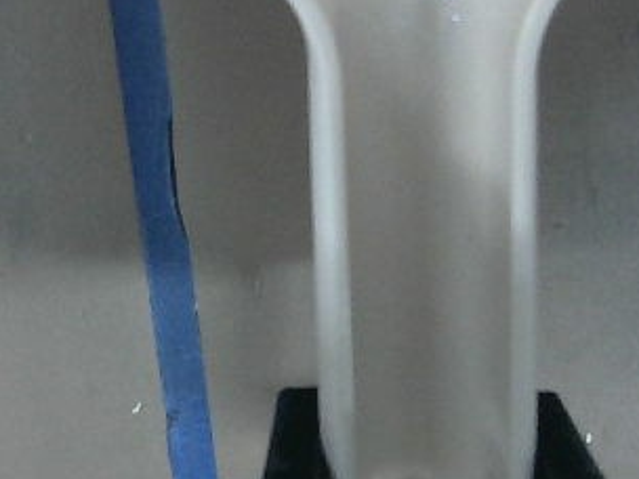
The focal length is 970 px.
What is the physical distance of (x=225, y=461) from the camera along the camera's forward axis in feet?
0.740

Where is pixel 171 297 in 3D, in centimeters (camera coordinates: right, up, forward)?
(-3.3, -1.3, 21.7)

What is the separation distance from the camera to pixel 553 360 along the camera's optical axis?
0.731ft

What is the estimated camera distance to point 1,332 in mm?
216

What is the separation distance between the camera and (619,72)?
0.692 feet

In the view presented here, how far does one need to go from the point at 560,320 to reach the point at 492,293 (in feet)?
0.287

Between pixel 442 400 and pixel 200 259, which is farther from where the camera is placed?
pixel 200 259

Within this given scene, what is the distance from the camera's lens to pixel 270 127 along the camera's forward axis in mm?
210

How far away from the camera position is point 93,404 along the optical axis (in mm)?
221

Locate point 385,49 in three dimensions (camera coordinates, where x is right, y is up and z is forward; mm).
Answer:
(9, 27, 137)

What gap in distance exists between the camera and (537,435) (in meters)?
0.137

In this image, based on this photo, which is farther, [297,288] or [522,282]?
[297,288]

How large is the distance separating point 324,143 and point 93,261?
0.311 ft

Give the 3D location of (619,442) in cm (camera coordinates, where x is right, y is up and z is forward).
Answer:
(7.1, -4.8, 22.7)

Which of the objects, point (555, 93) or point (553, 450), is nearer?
point (553, 450)

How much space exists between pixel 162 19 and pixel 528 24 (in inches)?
3.79

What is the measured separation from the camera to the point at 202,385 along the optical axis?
22.1 cm

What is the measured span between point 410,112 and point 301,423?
0.154 feet

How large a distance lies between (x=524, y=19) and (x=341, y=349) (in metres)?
0.053

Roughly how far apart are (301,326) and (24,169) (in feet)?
0.227

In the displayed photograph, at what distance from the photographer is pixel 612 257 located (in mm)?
219
